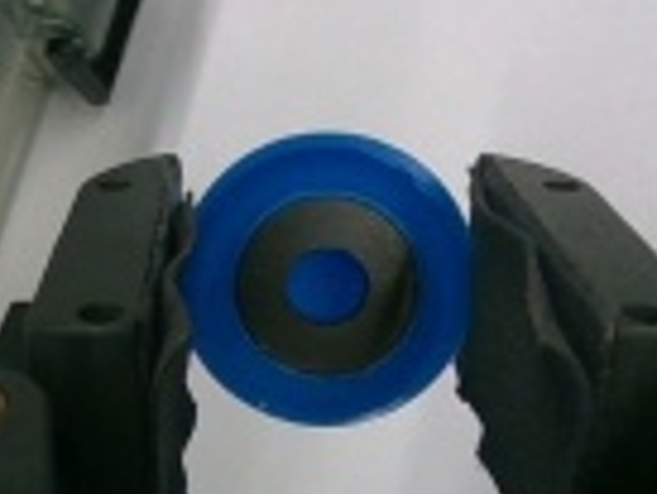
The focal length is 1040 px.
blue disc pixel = [323, 285]
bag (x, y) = Not in the image
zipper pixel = No zipper visible
